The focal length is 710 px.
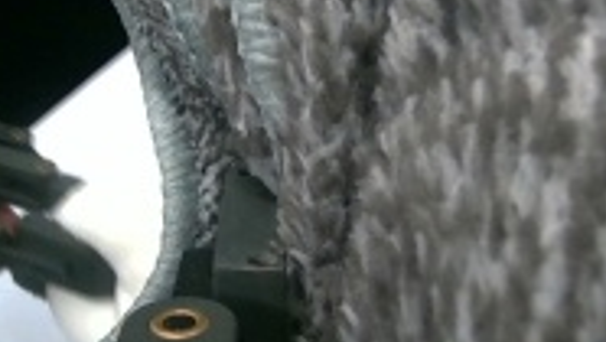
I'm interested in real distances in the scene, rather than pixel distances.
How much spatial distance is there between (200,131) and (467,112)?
0.061 m

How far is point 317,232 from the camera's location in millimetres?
84

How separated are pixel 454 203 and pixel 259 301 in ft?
0.106

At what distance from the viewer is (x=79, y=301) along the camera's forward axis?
234mm

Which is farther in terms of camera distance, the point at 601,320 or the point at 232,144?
the point at 232,144

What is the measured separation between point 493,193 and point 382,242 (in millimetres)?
13

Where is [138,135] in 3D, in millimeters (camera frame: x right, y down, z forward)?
(-113, -25, 485)

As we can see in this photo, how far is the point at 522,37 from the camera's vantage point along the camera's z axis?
2.41 inches

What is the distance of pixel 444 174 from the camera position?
0.213 ft

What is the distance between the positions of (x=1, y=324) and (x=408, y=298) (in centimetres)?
40.8

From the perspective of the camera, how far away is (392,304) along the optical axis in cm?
6.8

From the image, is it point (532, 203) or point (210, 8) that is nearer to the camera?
point (532, 203)

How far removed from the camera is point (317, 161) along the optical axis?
0.270ft

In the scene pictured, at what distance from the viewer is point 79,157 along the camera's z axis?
1.616 feet

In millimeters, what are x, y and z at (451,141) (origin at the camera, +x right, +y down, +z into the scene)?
(13, -3, 65)

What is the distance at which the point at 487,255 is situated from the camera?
61 mm

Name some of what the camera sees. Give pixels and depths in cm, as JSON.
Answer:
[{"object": "towel", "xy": [503, 102], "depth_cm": 6.2}]
